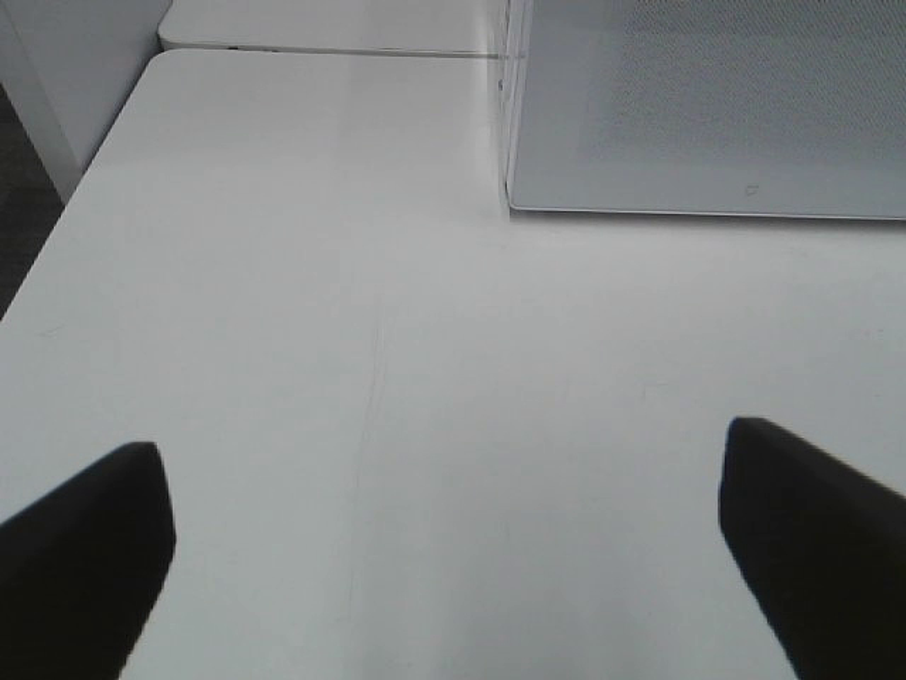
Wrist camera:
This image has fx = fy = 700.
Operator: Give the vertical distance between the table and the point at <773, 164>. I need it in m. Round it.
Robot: 0.06 m
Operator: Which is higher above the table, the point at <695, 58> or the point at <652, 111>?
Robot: the point at <695, 58>
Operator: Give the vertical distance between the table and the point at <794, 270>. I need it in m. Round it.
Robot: 0.00 m
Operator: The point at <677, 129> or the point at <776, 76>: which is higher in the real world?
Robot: the point at <776, 76>
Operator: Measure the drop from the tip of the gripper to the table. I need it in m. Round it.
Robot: 0.26 m
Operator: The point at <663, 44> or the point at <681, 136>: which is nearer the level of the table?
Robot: the point at <681, 136>
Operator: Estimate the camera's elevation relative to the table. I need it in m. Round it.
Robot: 0.37 m
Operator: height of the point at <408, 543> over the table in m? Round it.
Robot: 0.00 m
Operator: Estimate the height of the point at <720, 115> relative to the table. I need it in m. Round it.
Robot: 0.10 m
